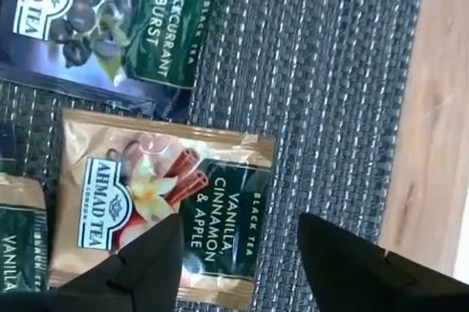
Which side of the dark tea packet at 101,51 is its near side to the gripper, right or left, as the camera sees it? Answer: Right.
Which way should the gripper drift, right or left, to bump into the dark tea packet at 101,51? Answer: Left.
